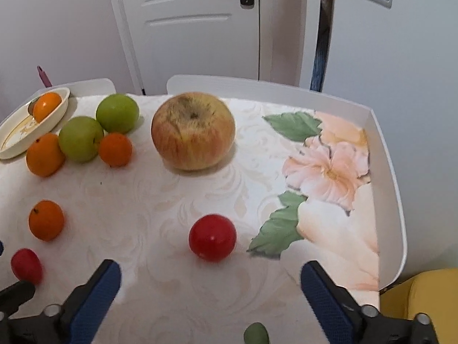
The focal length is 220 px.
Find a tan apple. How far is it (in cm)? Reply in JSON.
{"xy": [193, 126], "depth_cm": 15.9}
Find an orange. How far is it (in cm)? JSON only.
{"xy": [45, 158], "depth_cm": 20.1}
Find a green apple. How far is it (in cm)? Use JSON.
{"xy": [81, 135], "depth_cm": 20.0}
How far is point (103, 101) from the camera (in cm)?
22.4
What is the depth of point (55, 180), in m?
0.216
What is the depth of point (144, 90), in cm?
129.5
